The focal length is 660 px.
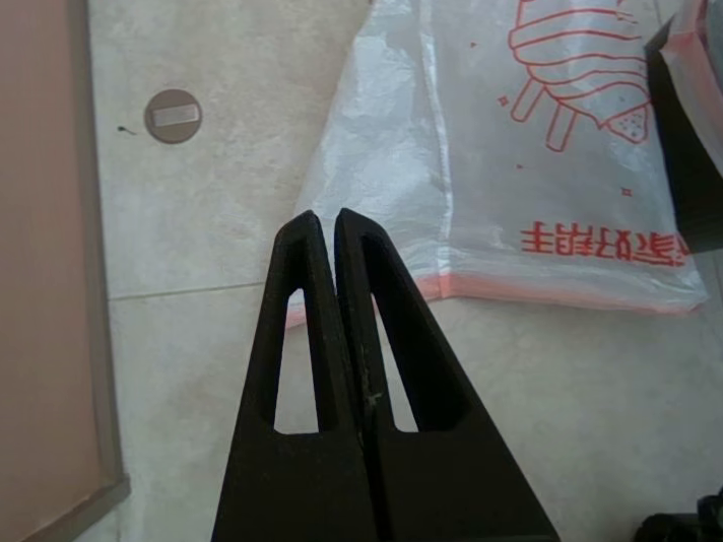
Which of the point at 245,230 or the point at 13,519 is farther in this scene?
the point at 245,230

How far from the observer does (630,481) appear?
669mm

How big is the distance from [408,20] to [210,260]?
289 mm

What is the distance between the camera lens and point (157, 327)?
0.627 meters

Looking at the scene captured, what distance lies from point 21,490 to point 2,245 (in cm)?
16.2

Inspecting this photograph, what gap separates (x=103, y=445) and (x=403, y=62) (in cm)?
43.1

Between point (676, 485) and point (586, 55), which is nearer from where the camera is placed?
point (586, 55)

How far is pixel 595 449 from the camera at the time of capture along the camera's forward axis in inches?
26.33

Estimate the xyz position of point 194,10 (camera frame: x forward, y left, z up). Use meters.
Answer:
(0.700, 0.184, 0.284)

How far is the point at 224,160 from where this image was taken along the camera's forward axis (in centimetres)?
67.1

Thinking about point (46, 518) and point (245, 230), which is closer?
point (46, 518)

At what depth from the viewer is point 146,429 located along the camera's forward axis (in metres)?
0.609

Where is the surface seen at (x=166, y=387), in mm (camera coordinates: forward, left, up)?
(619, 190, -111)

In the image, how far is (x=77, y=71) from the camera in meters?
0.612

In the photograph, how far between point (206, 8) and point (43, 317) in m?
0.405

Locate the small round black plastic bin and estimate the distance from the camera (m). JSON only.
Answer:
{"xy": [701, 192], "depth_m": 0.531}

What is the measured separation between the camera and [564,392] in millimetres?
672

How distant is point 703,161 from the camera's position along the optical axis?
0.509m
